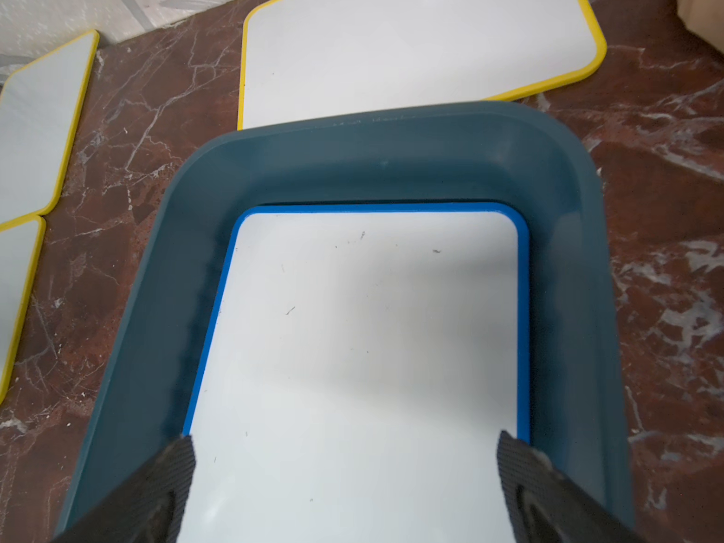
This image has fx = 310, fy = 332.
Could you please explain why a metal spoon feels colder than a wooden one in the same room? Metal conducts heat away from your hand faster than wood does, so it feels colder even at the same temperature.
Give me the range from the camera to the spot at (393, 230). 0.214 m
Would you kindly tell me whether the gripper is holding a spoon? No, it isn't.
How far away from the viewer does the spot at (139, 291) sit? 0.192 m
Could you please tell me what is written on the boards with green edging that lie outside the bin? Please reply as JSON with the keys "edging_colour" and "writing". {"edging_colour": "yellow, not green", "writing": "none visible"}
Roughly how far is the spot at (139, 291) from the spot at (393, 230) in the actual scene? 0.169 m
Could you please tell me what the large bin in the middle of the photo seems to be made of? It seems to be made of smooth plastic.
If I'm looking through this camera, how far away is the spot at (328, 383)? 0.196 m
